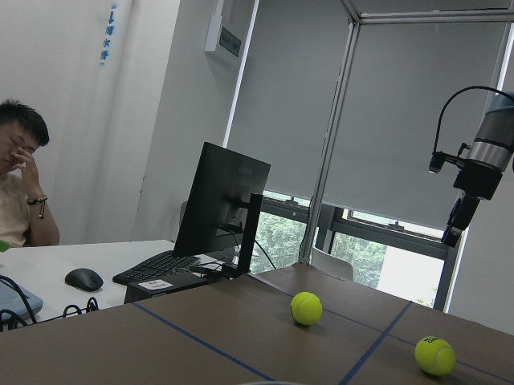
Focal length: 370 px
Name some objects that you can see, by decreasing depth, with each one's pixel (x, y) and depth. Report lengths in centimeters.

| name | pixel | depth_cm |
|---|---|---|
| beaded bracelet | [42, 200] | 132.0 |
| black keyboard | [163, 264] | 127.3 |
| black computer monitor | [222, 212] | 111.5 |
| black computer mouse | [86, 279] | 96.6 |
| yellow tennis ball | [306, 307] | 77.3 |
| yellow tennis ball | [433, 354] | 66.7 |

